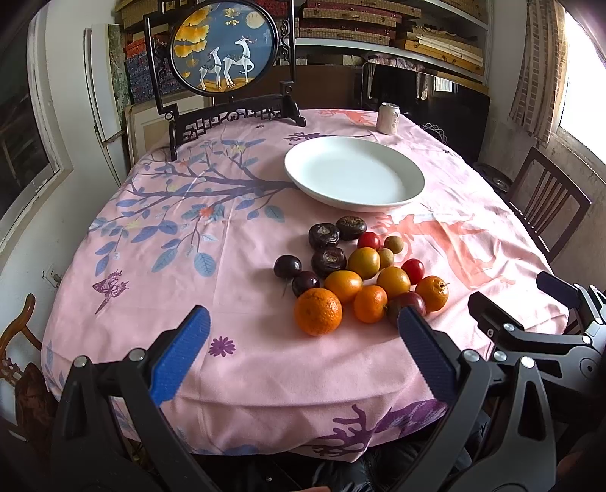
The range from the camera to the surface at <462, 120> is 115.3 cm.
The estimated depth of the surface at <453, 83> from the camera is 100.8 cm.
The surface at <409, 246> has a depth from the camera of 30.3 cm.
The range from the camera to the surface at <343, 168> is 42.9 cm.
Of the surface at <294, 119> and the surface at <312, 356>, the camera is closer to the surface at <312, 356>.
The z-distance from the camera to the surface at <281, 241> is 30.7 cm.
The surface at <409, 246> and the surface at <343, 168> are 20.5 cm apart.
